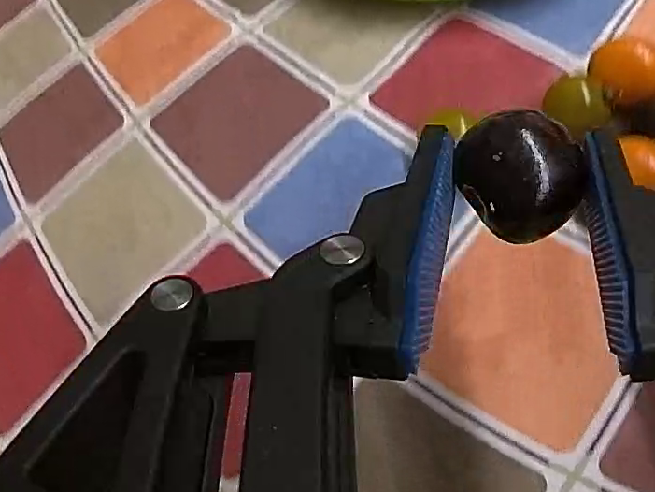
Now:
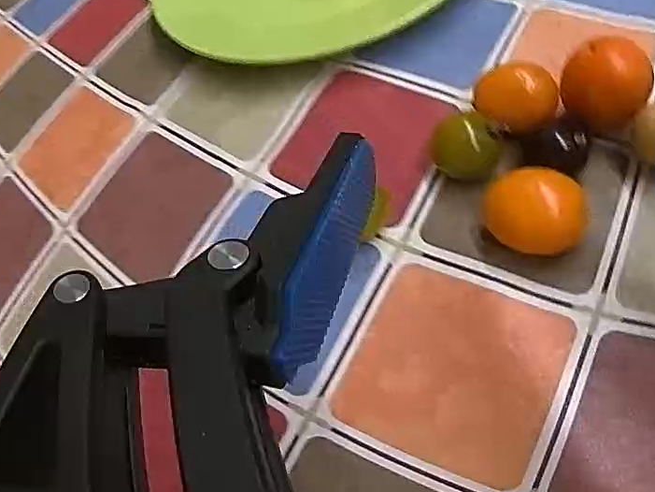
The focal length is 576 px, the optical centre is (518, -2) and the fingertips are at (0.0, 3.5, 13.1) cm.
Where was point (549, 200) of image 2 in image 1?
[654, 169]
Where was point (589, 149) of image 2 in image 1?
out of view
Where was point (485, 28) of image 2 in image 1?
[601, 2]
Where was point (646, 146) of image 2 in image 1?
out of view
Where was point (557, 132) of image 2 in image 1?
out of view
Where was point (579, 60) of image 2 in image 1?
out of view
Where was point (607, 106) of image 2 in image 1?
out of view
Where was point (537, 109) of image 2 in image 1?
[651, 84]
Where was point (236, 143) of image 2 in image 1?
[337, 68]
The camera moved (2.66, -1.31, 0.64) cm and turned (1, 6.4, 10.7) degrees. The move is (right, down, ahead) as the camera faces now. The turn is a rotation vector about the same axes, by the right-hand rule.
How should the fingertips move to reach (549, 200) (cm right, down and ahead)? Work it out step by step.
In image 1: (654, 169)
Lens distortion: too large to triangulate
Depth by eye ≈ 18.7 cm
Right of the camera ≈ 1.0 cm
Down from the camera ≈ 6.9 cm
From the fingertips = (right, down, depth) - fingertips = (1.0, 6.9, 18.7) - (0.0, 3.5, 13.1) = (1.0, 3.4, 5.6) cm
Would the fingertips close on that exact spot? no
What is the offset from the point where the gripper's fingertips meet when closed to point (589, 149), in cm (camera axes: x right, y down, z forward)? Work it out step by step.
In image 1: out of view, so can't triangulate
Depth by eye ≈ 21.7 cm
Right of the camera ≈ 2.7 cm
Down from the camera ≈ 5.9 cm
From the fingertips = (right, down, depth) - fingertips = (2.7, 5.9, 21.7) - (0.0, 3.5, 13.1) = (2.7, 2.4, 8.6) cm
Would the fingertips close on that exact spot? no
